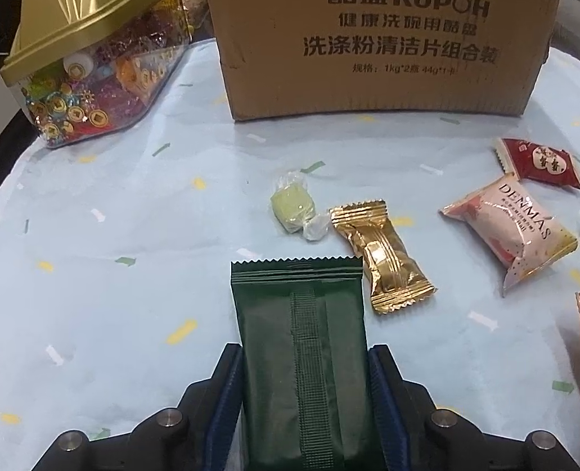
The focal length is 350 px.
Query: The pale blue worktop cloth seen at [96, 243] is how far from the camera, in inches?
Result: 7.1 inches
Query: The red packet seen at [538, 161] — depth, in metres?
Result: 0.172 metres
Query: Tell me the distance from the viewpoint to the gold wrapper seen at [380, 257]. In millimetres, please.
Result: 150 millimetres
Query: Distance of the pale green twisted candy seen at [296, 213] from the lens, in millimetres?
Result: 168 millimetres
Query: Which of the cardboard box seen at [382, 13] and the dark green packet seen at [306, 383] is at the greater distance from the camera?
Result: The cardboard box
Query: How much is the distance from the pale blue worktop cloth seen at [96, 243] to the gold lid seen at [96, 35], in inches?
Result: 5.9 inches
